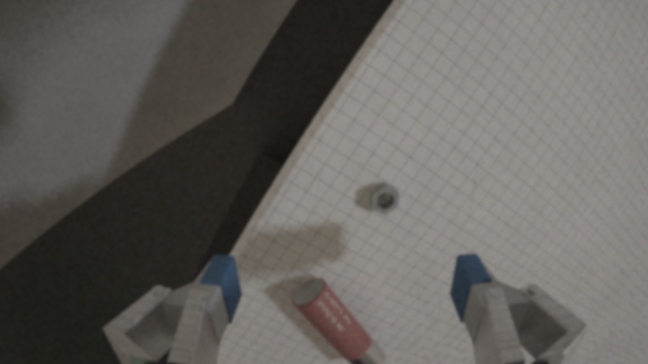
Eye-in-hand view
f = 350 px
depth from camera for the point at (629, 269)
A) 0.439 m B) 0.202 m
B)
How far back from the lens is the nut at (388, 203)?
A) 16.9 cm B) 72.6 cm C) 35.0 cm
A)
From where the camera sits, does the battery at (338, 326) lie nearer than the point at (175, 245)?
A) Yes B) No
A)
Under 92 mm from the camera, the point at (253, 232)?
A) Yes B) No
B)
